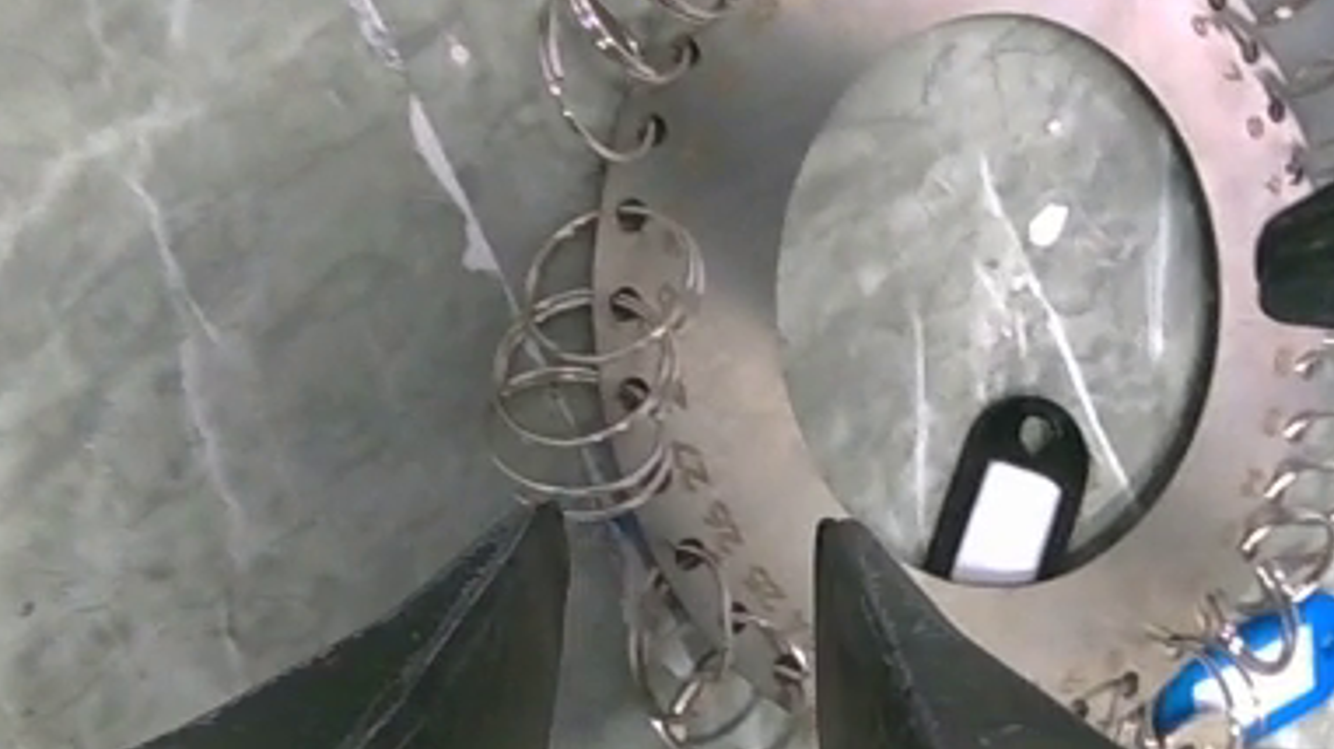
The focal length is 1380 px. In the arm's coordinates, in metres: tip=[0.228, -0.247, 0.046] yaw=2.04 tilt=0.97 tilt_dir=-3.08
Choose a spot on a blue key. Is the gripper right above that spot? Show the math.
Blue key: pixel (1244, 677)
Going straight down, the gripper lands at: (562, 507)
Offset right in the picture ≈ 0.128 m
Offset up in the picture ≈ -0.037 m
Picture right, in the arm's axes = (cos(yaw), sin(yaw)) = (cos(2.04), sin(2.04)) = (-0.452, 0.892)
Picture up, in the arm's axes = (-sin(yaw), cos(yaw)) = (-0.892, -0.452)
Move = offset right * picture right + offset up * picture up = 0.128 * (-0.452, 0.892) + (-0.037) * (-0.892, -0.452) = (-0.025, 0.131) m
Target = tip + move = (0.228, -0.247) + (-0.025, 0.131) = (0.203, -0.116) m
Length of the move = sqrt((-0.025)^2 + 0.131^2) = 0.133 m
Lined up (within 0.02 m)? 0.133 >= 0.02, so no
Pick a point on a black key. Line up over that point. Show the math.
Black key: pixel (999, 505)
Going straight down, the gripper lands at: (562, 507)
Offset right in the picture ≈ 0.070 m
Offset up in the picture ≈ -0.003 m
Picture right, in the arm's axes = (cos(yaw), sin(yaw)) = (cos(2.04), sin(2.04)) = (-0.452, 0.892)
Picture up, in the arm's axes = (-sin(yaw), cos(yaw)) = (-0.892, -0.452)
Move = offset right * picture right + offset up * picture up = 0.070 * (-0.452, 0.892) + (-0.003) * (-0.892, -0.452) = (-0.029, 0.064) m
Target = tip + move = (0.228, -0.247) + (-0.029, 0.064) = (0.199, -0.183) m
Length of the move = sqrt((-0.029)^2 + 0.064^2) = 0.070 m
Lined up to begin with (within 0.02 m)? 0.070 >= 0.02, so no
